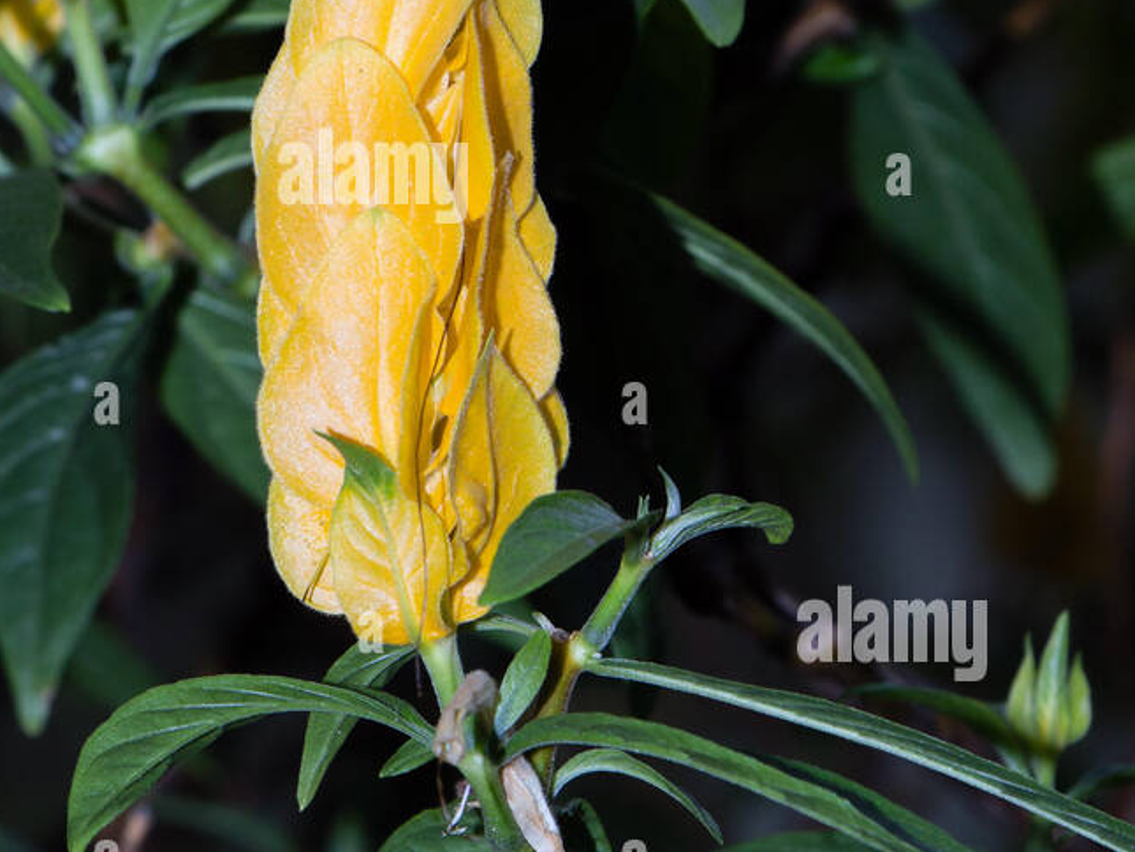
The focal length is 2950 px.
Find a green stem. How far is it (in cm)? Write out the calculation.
Location: (168, 203)
Opposite edges: (94, 132), (252, 289)
Apparent size = sqrt((252 - 94)**2 + (289 - 132)**2) = 223 px
True size ~ 2.8 cm
Depth = focal length * true size / apparent size = 2950 * 2.8 / 223 = 37.0 cm
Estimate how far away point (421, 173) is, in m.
0.305
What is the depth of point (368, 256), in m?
0.307
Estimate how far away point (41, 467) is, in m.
0.396
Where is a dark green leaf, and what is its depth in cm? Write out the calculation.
Location: (966, 250)
Opposite edges: (889, 39), (1051, 476)
Apparent size = sqrt((1051 - 889)**2 + (476 - 39)**2) = 466 px
True size ~ 7.3 cm
Depth = focal length * true size / apparent size = 2950 * 7.3 / 466 = 46.2 cm
